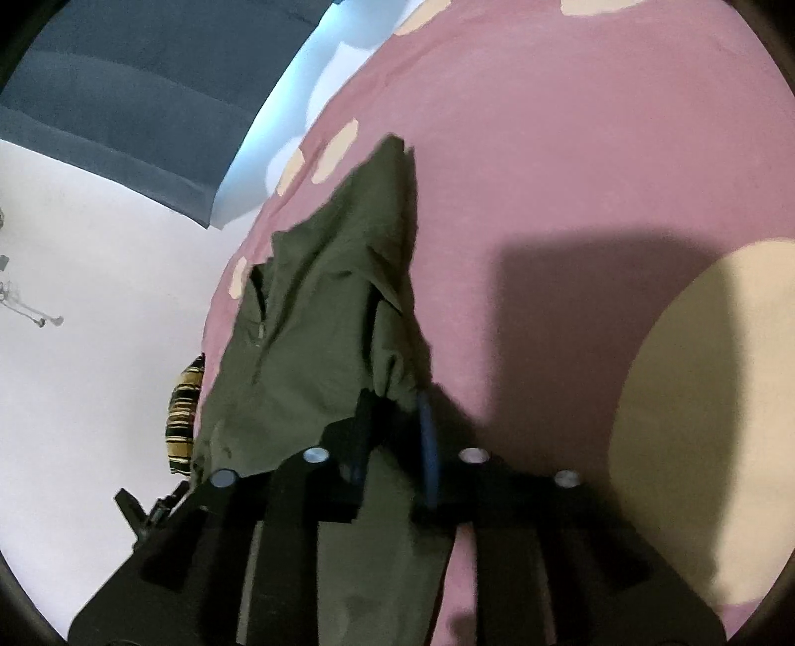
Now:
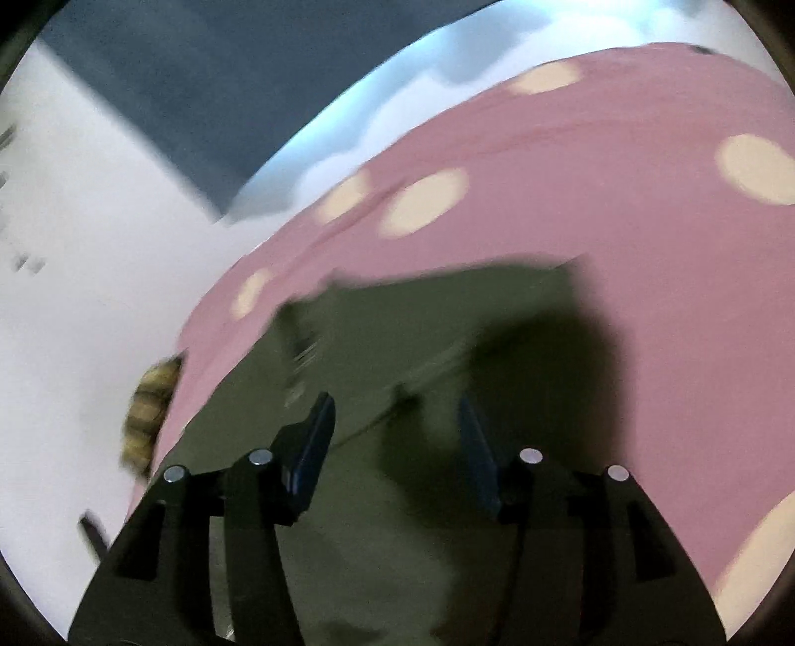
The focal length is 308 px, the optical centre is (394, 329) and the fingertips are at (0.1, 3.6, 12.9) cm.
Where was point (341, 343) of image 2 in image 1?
[279, 280]
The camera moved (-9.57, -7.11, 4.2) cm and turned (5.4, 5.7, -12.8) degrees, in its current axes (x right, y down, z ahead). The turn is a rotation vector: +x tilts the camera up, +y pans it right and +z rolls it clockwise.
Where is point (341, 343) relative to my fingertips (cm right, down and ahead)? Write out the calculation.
In image 1: (279, 280)
Lens distortion: too large to triangulate
Depth ≈ 27.6 cm
Right of the camera = (x − centre x) × depth ÷ focal length = (341 − 394) × 27.6 ÷ 308 = -4.7 cm
Down from the camera = (y − centre y) × depth ÷ focal length = (343 − 329) × 27.6 ÷ 308 = 1.3 cm
From the fingertips = (right, down, depth) − fingertips = (-4.7, 1.3, 27.6) − (0.1, 3.6, 12.9) = (-4.8, -2.3, 14.7) cm
Would the fingertips close on that exact spot? no
